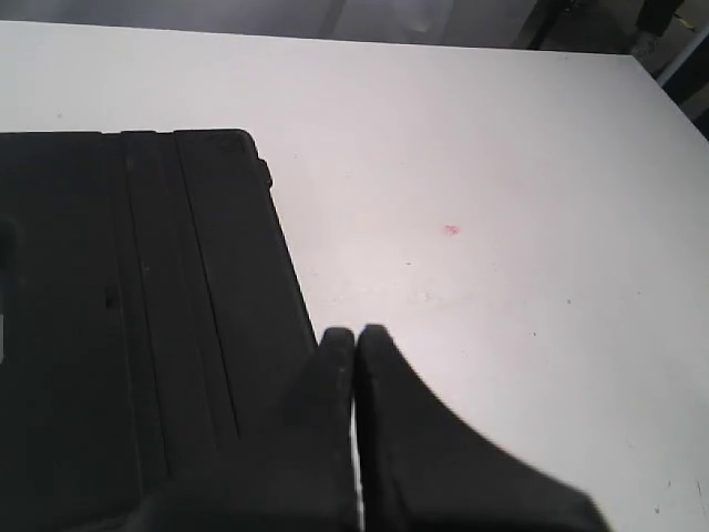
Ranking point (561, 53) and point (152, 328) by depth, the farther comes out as point (561, 53).
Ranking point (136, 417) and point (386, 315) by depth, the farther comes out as point (386, 315).
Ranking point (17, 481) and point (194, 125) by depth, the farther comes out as point (194, 125).
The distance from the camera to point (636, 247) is 575 mm.
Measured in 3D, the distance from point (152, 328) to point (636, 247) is 487 mm.
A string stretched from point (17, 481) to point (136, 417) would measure 58 mm.
